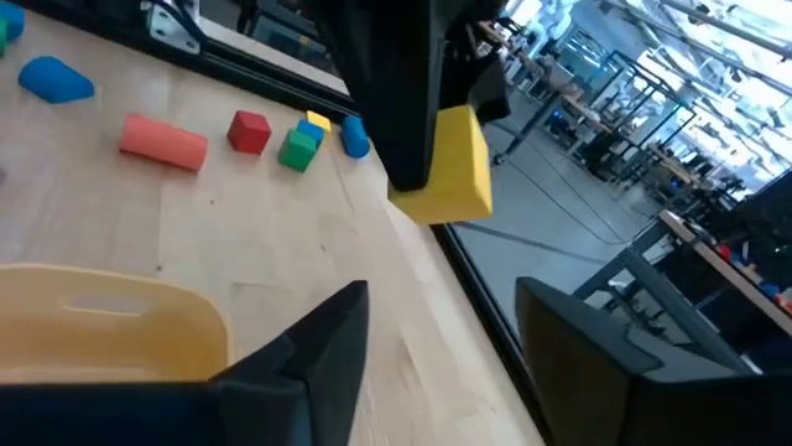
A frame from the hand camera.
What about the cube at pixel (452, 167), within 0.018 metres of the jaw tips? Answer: no
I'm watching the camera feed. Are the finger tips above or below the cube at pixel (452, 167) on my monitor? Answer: below
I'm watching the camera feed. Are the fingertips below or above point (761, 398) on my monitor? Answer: above
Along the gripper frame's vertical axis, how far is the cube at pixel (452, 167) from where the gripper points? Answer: 0.027 metres up
